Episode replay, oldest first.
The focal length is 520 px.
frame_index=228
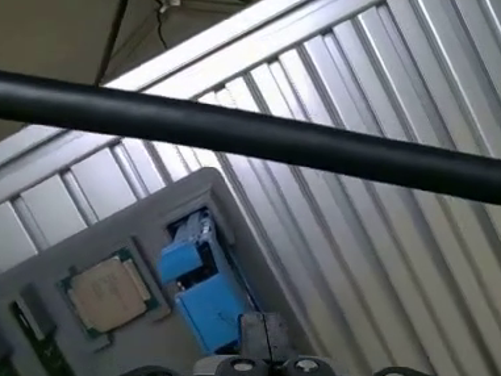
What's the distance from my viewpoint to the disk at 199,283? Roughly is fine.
Roughly 8 inches.
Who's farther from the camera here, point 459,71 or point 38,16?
Point 38,16, I'd say.
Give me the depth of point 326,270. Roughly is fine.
It's 14 inches away.
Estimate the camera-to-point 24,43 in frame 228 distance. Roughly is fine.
Looks like 45 inches.
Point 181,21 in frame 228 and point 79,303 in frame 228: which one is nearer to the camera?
Point 79,303 in frame 228.
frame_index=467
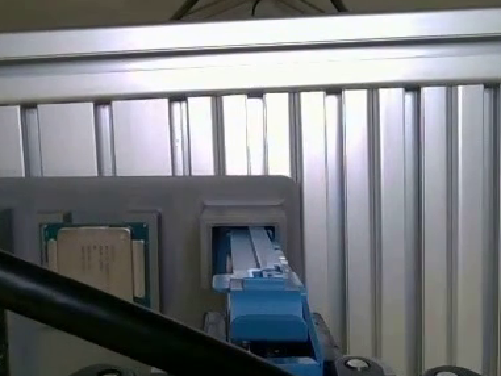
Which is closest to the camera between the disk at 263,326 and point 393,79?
The disk at 263,326 is closest.
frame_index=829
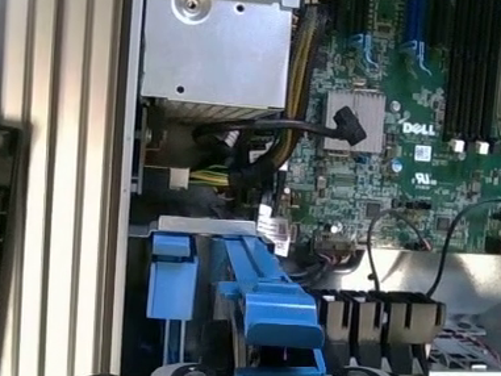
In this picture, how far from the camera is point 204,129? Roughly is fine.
Approximately 12 inches.
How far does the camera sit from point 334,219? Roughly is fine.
16 inches or so.
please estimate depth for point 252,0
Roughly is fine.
That's 9 inches.
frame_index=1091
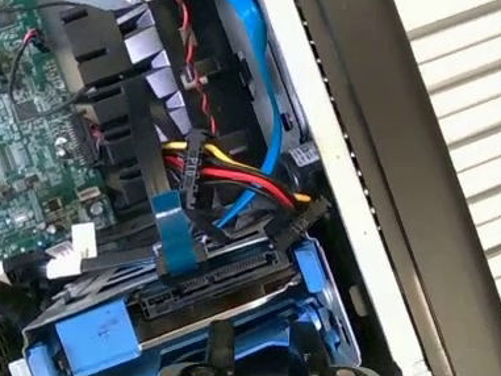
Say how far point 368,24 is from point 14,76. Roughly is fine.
I'd say 9 inches.
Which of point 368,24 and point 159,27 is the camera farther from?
Looks like point 159,27.
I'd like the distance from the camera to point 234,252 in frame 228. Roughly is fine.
The depth is 14 inches.
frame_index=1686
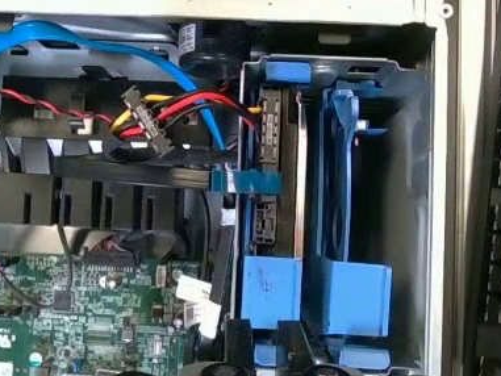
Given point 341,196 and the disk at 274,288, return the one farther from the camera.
Probably point 341,196.
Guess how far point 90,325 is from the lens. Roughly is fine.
13 inches from the camera.
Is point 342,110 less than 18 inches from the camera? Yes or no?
Yes
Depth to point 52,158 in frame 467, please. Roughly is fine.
Somewhere near 10 inches.
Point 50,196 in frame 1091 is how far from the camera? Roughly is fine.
It's about 13 inches away.
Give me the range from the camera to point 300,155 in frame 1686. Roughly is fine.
Roughly 8 inches.
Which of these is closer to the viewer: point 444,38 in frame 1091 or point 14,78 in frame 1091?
Pretty sure it's point 14,78 in frame 1091.
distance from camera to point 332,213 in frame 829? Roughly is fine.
Maybe 15 inches.
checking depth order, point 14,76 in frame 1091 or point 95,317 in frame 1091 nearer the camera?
point 95,317 in frame 1091
